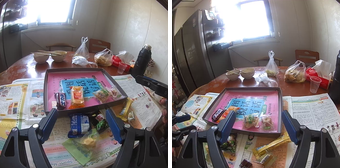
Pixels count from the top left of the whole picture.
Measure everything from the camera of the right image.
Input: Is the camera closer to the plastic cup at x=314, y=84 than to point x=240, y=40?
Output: yep
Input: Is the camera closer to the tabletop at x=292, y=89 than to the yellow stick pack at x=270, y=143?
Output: nope
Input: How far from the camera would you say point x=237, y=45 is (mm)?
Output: The z-distance from the camera to point x=237, y=45 is 1293 millimetres.
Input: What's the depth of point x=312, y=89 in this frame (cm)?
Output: Point x=312, y=89 lies at roughly 34.4 centimetres from the camera.
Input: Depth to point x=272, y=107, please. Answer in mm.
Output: Point x=272, y=107 is at a depth of 296 millimetres.
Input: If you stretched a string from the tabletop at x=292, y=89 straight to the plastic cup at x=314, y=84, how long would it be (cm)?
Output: Going straight from the tabletop at x=292, y=89 to the plastic cup at x=314, y=84 covers 13.1 centimetres.
